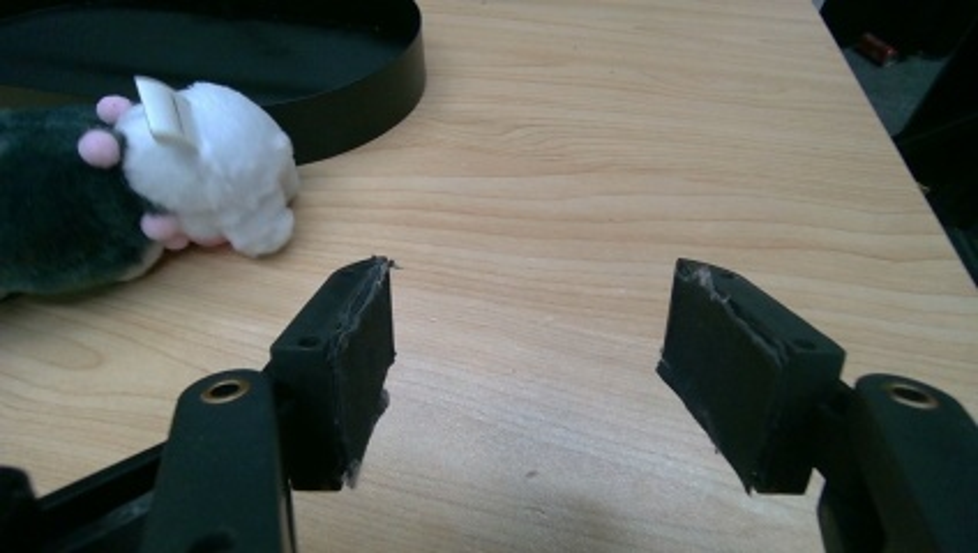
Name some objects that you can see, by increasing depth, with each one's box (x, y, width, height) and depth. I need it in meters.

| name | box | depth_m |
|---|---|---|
| plush toy | [0, 78, 300, 219] | 0.151 |
| black tray | [0, 0, 424, 164] | 0.269 |

